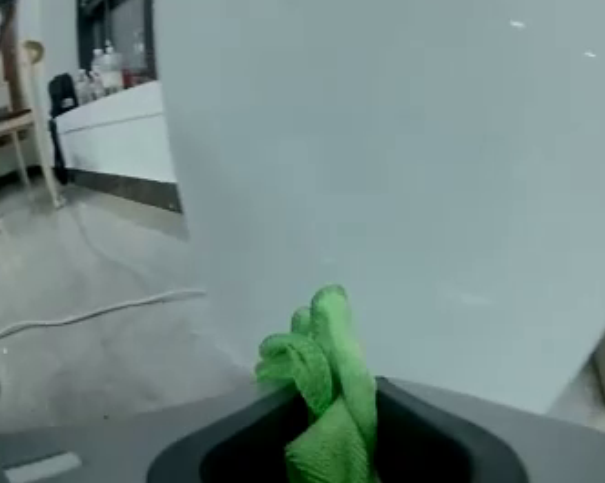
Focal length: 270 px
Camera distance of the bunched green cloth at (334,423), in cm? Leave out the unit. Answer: 8.2
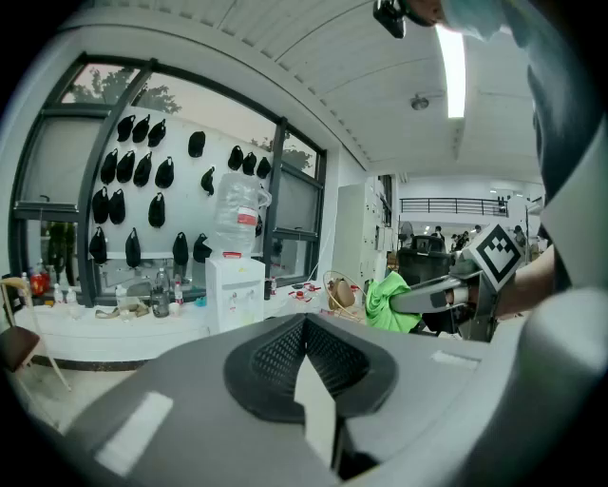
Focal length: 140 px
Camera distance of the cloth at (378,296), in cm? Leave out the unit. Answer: 18.6
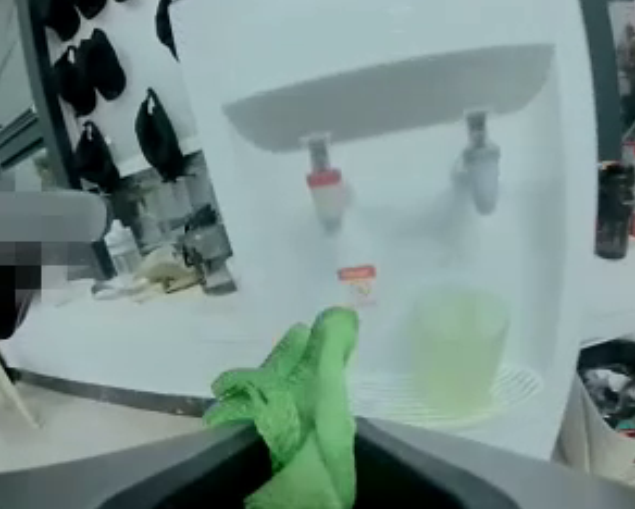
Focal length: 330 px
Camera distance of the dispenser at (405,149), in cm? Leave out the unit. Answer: 24.5
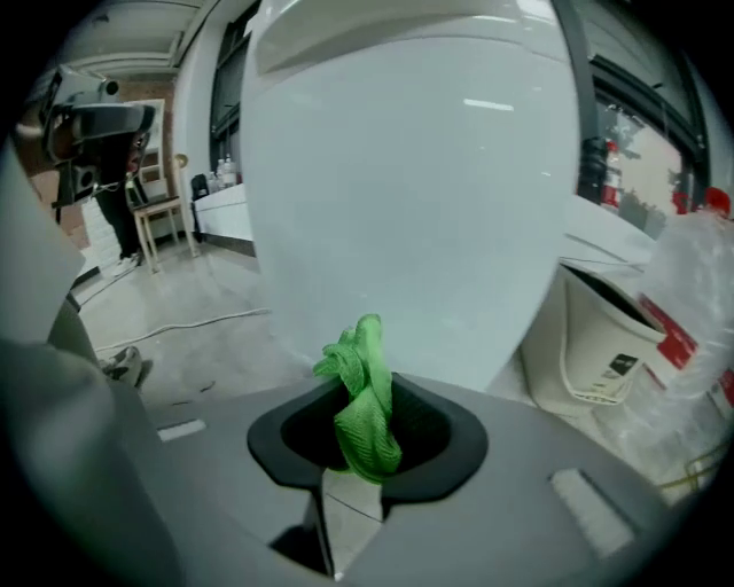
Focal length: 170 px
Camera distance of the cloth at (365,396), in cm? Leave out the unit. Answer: 8.6
